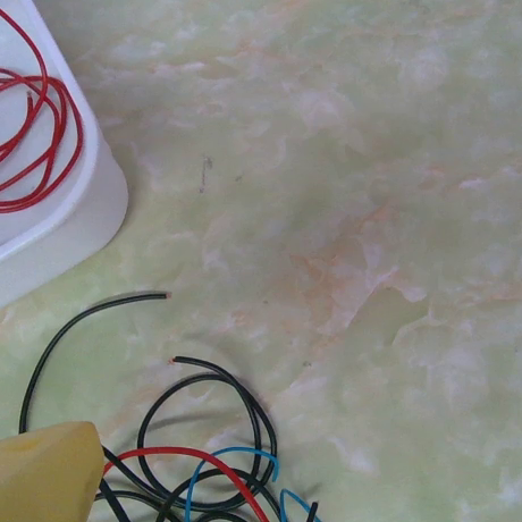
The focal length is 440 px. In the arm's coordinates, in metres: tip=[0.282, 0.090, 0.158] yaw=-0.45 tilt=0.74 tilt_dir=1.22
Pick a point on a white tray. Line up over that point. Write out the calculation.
White tray: at (2, 257)
Going straight down, the gripper lands at: (347, 419)
Error right in the image ≈ -0.152 m
Error up in the image ≈ 0.075 m
Image right, in the arm's axes = (cos(yaw), sin(yaw)) = (cos(-0.45), sin(-0.45)) = (0.900, -0.435)
Image up, in the arm's axes = (-sin(yaw), cos(yaw)) = (0.435, 0.900)
Move = error right × image right + error up × image up = -0.152 × (0.900, -0.435) + 0.075 × (0.435, 0.900) = (-0.104, 0.134) m
Goal = tip + move = (0.282, 0.090) + (-0.104, 0.134) = (0.178, 0.224) m
Length of the move = √((-0.104)² + 0.134²) = 0.170 m
Lined up before the move (within 0.02 m)? 0.170 ≥ 0.02, so no
